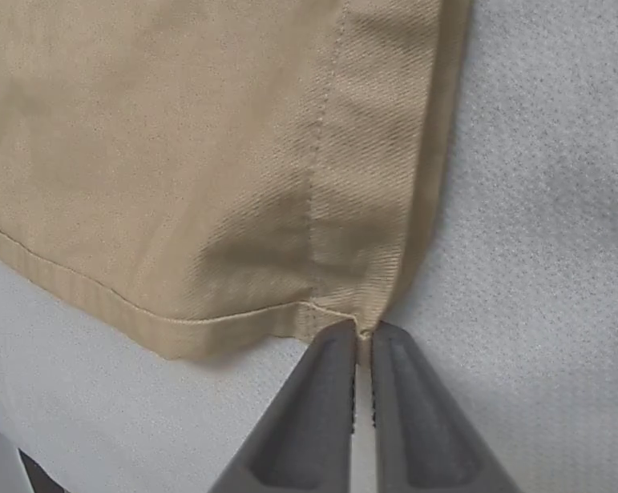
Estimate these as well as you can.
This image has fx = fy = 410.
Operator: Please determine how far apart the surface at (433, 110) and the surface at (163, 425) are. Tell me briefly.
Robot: About 14.1 cm.
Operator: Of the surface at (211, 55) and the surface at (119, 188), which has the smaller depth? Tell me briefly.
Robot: The closer one is the surface at (211, 55).
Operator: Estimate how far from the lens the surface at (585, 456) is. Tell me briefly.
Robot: The surface at (585, 456) sits about 8.5 cm away.
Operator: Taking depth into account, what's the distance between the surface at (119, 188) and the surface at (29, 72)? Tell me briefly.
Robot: Around 9.0 cm, point to point.
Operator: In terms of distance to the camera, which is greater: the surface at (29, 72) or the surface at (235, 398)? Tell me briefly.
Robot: That's the surface at (29, 72).
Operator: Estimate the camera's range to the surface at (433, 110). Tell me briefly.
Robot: Approximately 8.1 cm.
